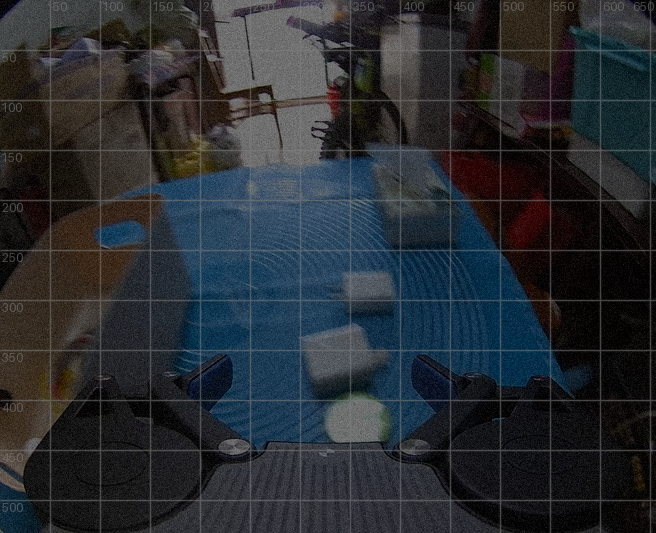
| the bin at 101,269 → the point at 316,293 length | 29 centimetres |
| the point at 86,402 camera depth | 6 centimetres |
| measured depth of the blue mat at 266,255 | 37 centimetres |
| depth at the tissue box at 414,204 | 34 centimetres |
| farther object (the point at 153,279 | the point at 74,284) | the point at 74,284 |
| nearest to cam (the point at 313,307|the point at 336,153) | the point at 313,307 |
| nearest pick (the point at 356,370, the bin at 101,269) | the point at 356,370 |
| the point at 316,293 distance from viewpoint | 32 centimetres |
